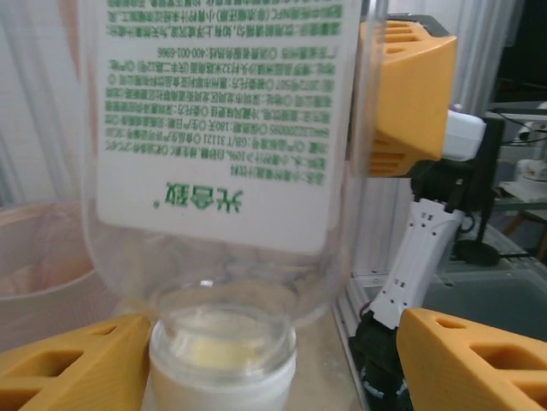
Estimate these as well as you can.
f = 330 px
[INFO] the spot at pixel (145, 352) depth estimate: 3.5 inches.
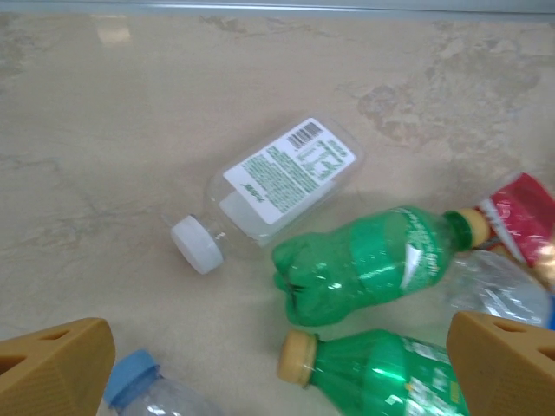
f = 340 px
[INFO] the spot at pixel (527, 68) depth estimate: 16.0 inches.
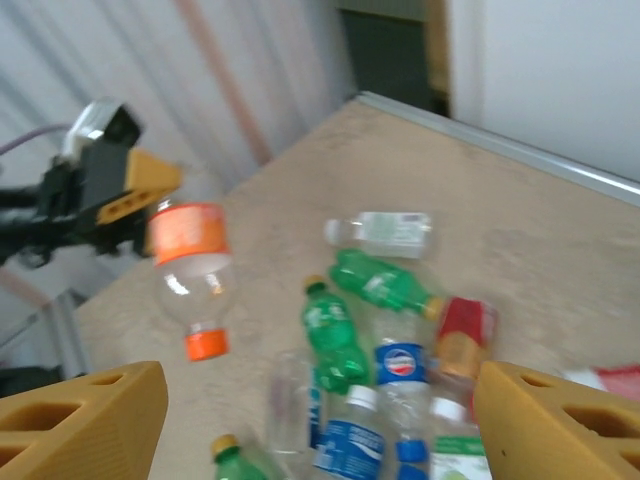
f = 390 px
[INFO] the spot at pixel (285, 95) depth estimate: 33.4 inches.
